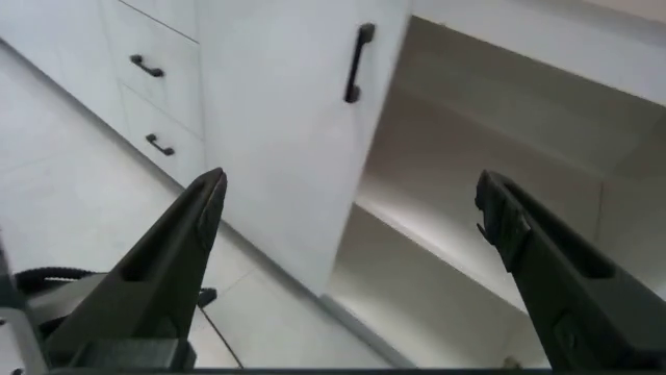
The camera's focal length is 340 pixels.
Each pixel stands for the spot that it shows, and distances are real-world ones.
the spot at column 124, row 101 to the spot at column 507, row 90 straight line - 98.7 centimetres
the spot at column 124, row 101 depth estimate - 93.9 centimetres
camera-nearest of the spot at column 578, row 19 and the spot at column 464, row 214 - the spot at column 578, row 19
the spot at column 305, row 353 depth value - 75.4 centimetres
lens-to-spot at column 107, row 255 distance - 87.5 centimetres
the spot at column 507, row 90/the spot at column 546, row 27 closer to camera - the spot at column 546, row 27
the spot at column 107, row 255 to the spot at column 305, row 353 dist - 57.0 centimetres
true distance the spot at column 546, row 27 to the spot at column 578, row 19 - 2.3 centimetres
